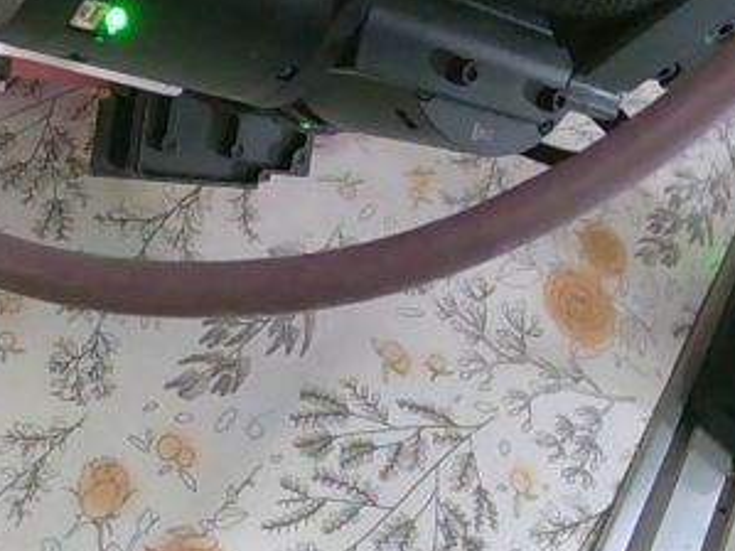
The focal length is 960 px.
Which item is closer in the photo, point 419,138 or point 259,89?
point 259,89

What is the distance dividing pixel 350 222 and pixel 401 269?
0.287 m

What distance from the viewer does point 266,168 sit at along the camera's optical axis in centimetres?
29.7

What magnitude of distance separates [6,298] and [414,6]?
0.202 metres

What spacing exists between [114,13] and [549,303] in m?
0.314

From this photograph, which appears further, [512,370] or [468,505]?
[512,370]

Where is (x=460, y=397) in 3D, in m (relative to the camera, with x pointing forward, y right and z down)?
(0.389, 0.036, 0.047)

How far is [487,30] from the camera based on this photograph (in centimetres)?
18.5

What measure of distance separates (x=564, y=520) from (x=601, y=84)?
0.240 m

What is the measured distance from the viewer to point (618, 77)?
0.606 ft

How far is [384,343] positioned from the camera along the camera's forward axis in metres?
0.383

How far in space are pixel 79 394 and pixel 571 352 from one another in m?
0.216

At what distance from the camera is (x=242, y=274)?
0.117 m

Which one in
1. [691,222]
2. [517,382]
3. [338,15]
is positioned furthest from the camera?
[691,222]

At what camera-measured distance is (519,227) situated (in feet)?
0.387

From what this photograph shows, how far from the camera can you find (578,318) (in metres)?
0.441

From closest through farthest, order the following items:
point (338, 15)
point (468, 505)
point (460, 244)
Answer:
point (460, 244)
point (338, 15)
point (468, 505)

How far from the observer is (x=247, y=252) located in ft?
1.227

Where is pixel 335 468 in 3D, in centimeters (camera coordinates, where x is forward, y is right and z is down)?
(34.8, -1.2, 6.8)

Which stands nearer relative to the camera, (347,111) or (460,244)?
(460,244)

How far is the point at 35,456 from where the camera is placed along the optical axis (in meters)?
0.299

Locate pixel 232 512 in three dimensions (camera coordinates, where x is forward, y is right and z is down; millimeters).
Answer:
(323, -45, 78)

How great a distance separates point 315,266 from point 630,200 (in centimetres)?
40.8
